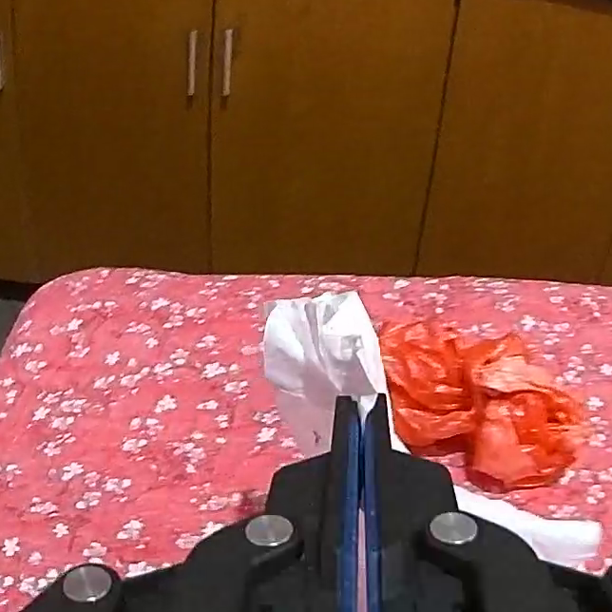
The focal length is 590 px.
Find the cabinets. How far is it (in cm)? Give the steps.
Location: (328, 105)
Edge pixels: (210, 106), (437, 134)
Span in pixels = √((437 − 210)² + (134 − 106)²) = 229 px
Actual span ≈ 37.7 cm
Depth = focal length × actual span ÷ span in pixels = 590 × 37.7 ÷ 229 = 97.1 cm
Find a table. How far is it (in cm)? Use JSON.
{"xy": [138, 372], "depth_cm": 32.4}
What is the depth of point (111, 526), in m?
0.235
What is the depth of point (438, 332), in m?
0.316
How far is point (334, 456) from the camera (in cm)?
10.0
